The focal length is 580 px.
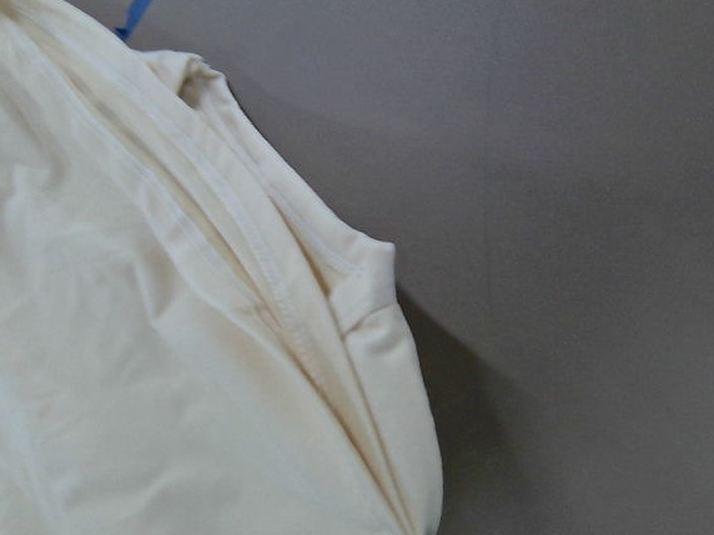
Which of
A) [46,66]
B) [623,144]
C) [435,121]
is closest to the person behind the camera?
[623,144]

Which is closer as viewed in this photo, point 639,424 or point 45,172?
point 639,424

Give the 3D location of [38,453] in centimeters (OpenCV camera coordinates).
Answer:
(-17.7, 10.3, 32.2)

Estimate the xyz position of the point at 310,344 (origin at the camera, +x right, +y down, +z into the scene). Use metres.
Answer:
(-0.020, 0.033, 0.243)

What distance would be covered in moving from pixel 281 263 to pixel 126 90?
14.5 centimetres

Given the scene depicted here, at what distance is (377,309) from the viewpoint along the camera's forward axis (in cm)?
23.6

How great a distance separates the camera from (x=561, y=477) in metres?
0.247

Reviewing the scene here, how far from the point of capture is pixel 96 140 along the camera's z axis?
319 mm

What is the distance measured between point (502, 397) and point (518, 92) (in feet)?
0.436

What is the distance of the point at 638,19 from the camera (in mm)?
232

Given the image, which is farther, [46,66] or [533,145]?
[46,66]

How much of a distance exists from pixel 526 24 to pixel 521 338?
13.6cm

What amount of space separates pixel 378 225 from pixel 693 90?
14.0 cm

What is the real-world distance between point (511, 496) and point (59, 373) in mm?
252

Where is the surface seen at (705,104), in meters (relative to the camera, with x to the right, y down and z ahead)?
(0.138, -0.065, 0.225)

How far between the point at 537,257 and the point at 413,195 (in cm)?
6.1

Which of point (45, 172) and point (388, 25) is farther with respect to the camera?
point (45, 172)

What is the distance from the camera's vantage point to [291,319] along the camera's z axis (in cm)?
24.9

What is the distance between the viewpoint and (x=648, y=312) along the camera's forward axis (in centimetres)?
23.4

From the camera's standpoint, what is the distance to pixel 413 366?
0.755 feet

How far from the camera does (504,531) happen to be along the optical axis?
0.838ft

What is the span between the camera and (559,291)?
0.803 ft

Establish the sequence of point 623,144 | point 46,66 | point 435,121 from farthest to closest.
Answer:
point 46,66 > point 435,121 > point 623,144
